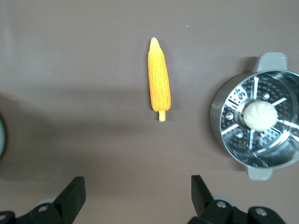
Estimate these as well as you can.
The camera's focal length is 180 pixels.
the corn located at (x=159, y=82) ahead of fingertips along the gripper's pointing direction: 11 inches
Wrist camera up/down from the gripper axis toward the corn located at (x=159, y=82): up
